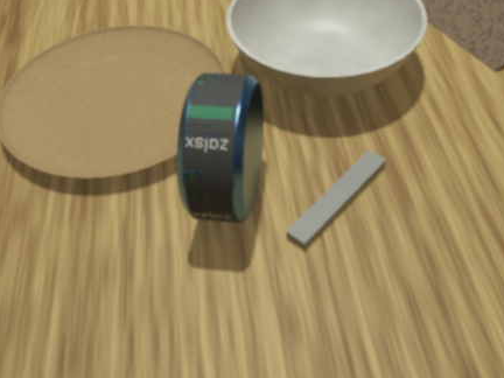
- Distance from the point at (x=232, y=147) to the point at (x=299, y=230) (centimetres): 7.6
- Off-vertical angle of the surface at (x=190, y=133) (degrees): 56
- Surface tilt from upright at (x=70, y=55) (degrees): 68
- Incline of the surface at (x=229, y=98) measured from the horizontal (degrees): 6
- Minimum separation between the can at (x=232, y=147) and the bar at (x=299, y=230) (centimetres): 2.3
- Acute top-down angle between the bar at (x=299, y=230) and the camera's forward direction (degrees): 46
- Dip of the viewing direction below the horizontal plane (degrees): 50
